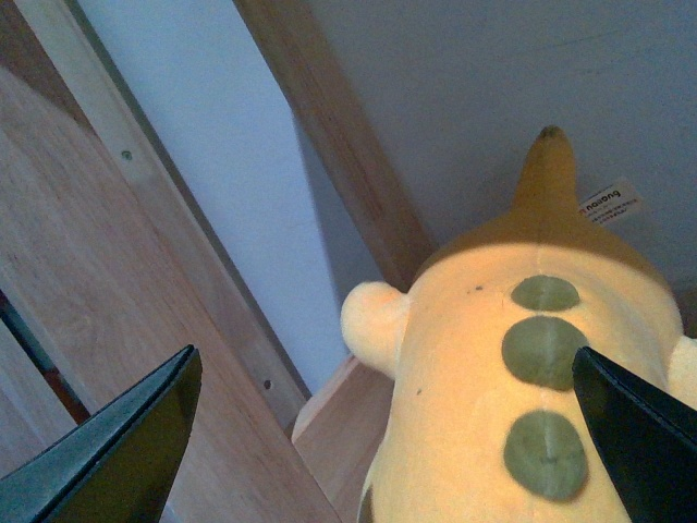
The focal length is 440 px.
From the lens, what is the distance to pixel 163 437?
0.272ft

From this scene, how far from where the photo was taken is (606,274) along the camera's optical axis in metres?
0.145

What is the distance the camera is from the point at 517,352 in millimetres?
107

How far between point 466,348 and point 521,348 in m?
0.015

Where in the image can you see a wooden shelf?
[338,437]

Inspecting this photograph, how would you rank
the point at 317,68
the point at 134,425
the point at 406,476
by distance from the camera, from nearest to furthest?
the point at 134,425, the point at 406,476, the point at 317,68

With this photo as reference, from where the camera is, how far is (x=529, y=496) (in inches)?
3.47

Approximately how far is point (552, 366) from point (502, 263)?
52 millimetres

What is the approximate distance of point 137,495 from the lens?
2.98 inches

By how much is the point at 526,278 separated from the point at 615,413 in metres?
0.051

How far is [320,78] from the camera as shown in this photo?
324 millimetres

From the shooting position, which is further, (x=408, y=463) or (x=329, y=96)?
(x=329, y=96)

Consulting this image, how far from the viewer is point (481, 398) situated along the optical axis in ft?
0.341

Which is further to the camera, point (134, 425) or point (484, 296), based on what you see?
point (484, 296)

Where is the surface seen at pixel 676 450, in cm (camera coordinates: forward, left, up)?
(7.2, -5.5, -3.1)

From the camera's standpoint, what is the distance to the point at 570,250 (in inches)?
5.94

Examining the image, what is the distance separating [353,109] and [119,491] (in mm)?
307

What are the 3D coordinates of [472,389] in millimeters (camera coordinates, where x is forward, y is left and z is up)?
(107, -30, -30)
